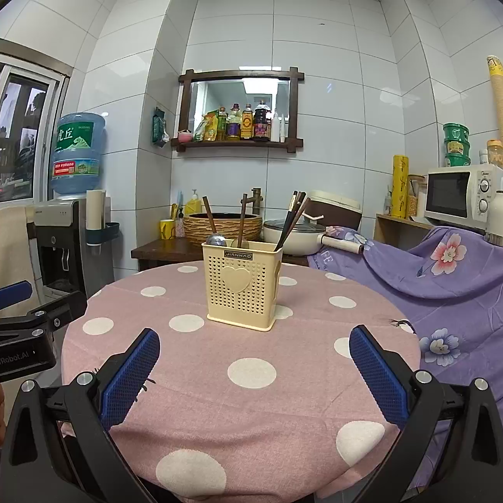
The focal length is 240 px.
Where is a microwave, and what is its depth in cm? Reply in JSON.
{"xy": [447, 205], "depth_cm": 75.0}
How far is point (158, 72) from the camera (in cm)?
89.4
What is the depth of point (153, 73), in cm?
85.8
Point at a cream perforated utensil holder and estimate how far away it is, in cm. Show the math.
Location: (241, 276)
Opposite edges: (205, 280), (277, 288)
Span in pixels = √((277 - 205)² + (288 - 280)²) = 72 px
True span ≈ 13.6 cm
Distance from the camera = focal length · true span / span in pixels = 240 · 13.6 / 72 = 45.3 cm
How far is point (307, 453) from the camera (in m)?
0.182
